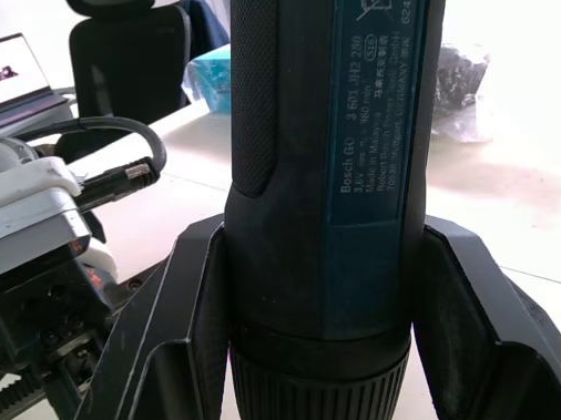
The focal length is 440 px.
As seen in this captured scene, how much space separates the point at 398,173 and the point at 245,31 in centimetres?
3.2

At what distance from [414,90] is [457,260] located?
0.028m

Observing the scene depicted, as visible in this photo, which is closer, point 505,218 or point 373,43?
point 373,43

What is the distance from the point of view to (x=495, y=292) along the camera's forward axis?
2.49 inches

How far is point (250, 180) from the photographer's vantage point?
0.071 m

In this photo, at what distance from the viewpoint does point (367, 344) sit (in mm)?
75

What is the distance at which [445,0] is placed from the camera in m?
0.065

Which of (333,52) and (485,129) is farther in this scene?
(485,129)

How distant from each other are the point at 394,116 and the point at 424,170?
1.1 cm

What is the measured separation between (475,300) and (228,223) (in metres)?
0.043

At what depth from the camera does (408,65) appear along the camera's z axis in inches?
2.48

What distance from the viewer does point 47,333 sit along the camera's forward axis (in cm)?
15.4

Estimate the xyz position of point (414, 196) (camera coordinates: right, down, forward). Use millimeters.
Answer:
(22, -2, 70)

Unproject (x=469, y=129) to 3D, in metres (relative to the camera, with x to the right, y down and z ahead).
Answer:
(0.184, -0.079, 0.420)

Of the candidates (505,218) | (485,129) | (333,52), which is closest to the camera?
(333,52)

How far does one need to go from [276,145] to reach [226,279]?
0.097 feet

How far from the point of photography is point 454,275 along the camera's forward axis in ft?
0.223

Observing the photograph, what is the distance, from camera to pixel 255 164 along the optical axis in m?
0.069

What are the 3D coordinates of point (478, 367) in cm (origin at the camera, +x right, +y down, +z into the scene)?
(2.8, 2.2, 6.1)

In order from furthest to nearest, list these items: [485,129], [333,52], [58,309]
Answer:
[485,129] → [58,309] → [333,52]

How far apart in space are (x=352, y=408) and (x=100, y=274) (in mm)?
143

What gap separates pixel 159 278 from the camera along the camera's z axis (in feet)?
0.229

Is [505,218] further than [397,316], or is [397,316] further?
[505,218]
